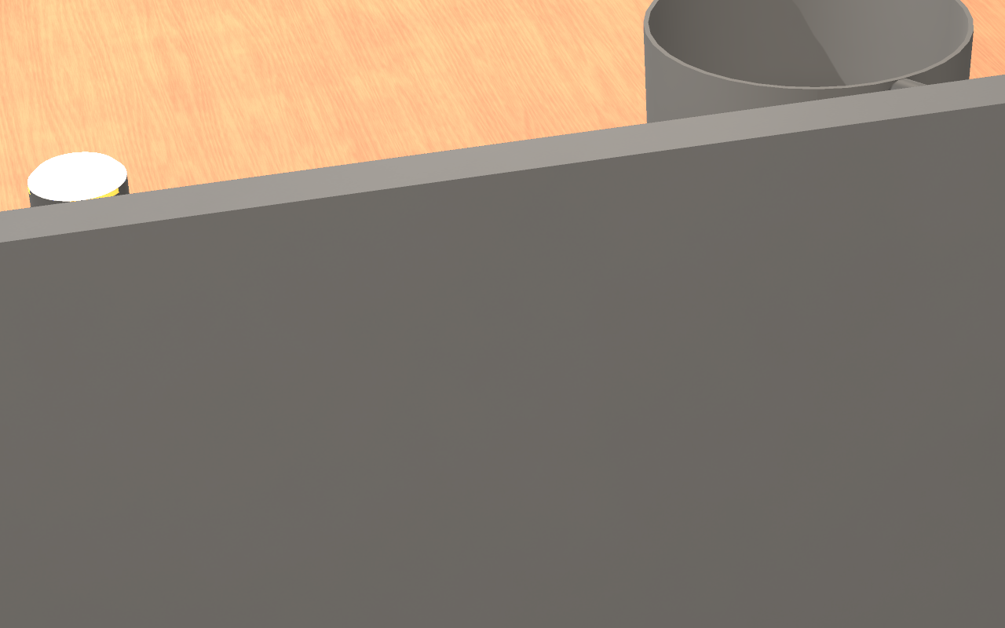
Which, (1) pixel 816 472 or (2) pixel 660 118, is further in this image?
(2) pixel 660 118

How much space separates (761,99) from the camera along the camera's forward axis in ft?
4.854

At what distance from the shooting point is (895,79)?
1.476m

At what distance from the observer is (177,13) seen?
189.6cm

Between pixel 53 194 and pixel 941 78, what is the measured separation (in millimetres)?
523

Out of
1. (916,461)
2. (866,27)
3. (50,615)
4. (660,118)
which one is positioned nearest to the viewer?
(50,615)

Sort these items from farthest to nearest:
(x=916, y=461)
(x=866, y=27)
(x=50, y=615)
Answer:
1. (x=866, y=27)
2. (x=916, y=461)
3. (x=50, y=615)

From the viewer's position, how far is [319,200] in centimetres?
75.4

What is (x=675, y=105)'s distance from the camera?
152.5 centimetres

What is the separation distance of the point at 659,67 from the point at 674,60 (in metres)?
0.020

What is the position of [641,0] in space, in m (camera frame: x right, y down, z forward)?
(0.103, -0.232, 1.888)

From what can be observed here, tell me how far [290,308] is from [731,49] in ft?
3.053

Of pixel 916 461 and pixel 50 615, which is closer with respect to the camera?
pixel 50 615

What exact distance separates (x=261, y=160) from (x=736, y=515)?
34.53 inches

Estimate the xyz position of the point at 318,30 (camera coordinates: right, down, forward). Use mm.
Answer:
(-134, -207, 1860)

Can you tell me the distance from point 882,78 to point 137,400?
0.970m

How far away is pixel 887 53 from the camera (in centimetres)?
164.6

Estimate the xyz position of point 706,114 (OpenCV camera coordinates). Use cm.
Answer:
(12.0, -11.8, 150.5)

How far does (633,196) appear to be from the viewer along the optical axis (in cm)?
77.9

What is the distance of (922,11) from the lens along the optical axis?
63.46 inches

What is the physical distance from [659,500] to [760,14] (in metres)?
0.865

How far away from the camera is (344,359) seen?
0.782 meters
